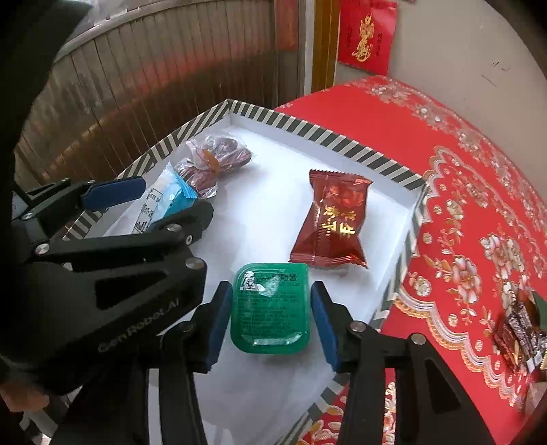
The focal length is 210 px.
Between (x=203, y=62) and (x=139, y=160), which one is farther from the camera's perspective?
(x=203, y=62)

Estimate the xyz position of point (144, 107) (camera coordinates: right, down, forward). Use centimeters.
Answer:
(-23.6, -22.8, 28.9)

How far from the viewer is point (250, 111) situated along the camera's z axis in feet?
0.65

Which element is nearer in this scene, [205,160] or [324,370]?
[324,370]

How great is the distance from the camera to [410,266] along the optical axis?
0.453 feet

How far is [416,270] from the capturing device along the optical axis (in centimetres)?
13.6

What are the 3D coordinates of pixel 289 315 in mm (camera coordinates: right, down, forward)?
(10, 44, 105)

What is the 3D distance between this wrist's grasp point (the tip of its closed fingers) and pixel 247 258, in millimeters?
29

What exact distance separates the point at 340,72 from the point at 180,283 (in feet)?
2.44

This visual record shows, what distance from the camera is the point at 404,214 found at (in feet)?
0.52

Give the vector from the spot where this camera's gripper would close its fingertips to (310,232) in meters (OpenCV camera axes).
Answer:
(0.024, -0.035, 0.005)

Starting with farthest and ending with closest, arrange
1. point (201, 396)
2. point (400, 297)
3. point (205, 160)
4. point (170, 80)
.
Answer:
point (170, 80), point (205, 160), point (400, 297), point (201, 396)

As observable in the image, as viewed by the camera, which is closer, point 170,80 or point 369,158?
point 369,158

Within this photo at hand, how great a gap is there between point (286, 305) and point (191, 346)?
2.26 inches

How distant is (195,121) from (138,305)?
198 millimetres

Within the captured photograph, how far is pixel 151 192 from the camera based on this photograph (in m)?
0.13

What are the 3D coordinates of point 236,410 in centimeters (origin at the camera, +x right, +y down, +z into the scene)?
(-2.1, 10.8, 9.2)

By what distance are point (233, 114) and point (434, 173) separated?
0.25 m

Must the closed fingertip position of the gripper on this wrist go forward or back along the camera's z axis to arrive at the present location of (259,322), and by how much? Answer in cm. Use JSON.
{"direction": "back", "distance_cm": 2.6}

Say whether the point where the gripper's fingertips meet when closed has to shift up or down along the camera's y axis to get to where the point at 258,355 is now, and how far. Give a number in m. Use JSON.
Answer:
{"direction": "down", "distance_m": 0.038}

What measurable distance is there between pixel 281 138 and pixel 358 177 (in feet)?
0.30

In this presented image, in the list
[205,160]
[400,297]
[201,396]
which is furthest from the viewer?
[205,160]

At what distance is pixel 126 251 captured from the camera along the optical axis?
66 millimetres

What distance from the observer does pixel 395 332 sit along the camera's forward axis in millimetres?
114

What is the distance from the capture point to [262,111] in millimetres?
191

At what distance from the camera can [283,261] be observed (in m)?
0.14

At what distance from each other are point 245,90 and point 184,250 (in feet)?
1.64
